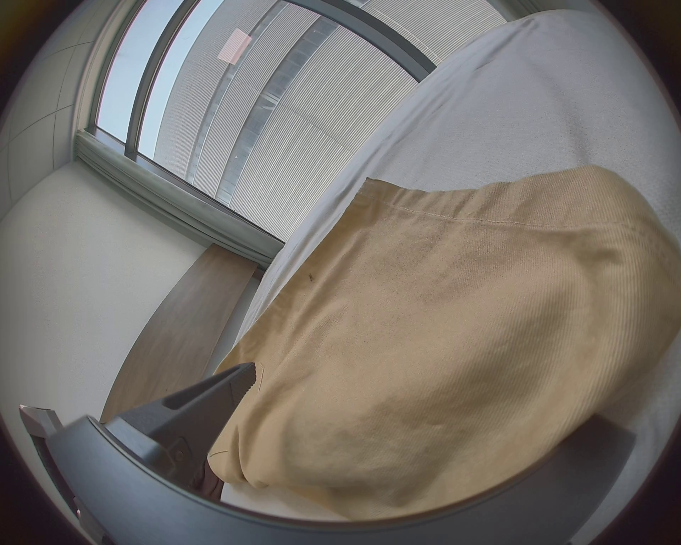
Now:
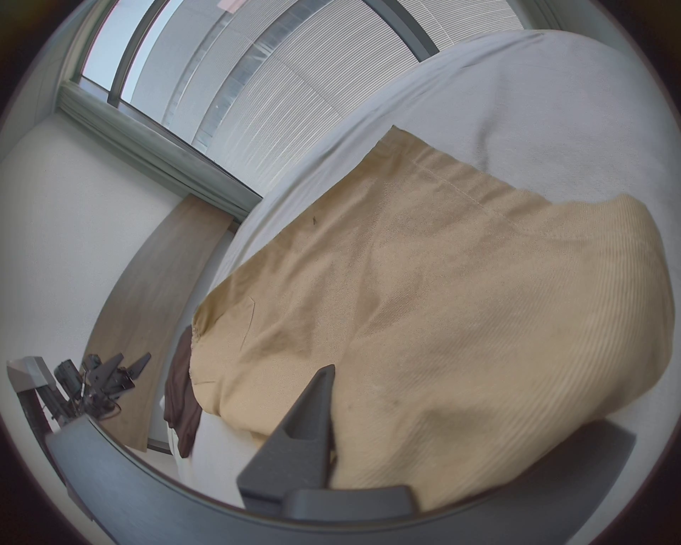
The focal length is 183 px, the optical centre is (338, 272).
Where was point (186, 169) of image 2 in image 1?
[208, 220]
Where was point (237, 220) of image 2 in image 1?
[261, 267]
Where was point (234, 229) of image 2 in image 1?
[258, 276]
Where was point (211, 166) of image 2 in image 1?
[232, 216]
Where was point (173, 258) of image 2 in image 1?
[198, 308]
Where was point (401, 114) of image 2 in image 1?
[426, 135]
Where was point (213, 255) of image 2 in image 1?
[238, 304]
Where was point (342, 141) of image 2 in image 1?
[359, 179]
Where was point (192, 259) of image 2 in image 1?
[216, 309]
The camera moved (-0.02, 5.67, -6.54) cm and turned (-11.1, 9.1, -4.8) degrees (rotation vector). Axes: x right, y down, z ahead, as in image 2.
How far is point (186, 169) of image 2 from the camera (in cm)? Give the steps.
Match in image 1: (208, 220)
Lens distortion: too large to triangulate
Estimated depth ≈ 87.4 cm
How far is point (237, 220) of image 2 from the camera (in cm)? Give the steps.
Match in image 1: (261, 267)
Lens distortion: too large to triangulate
Estimated depth ≈ 125.4 cm
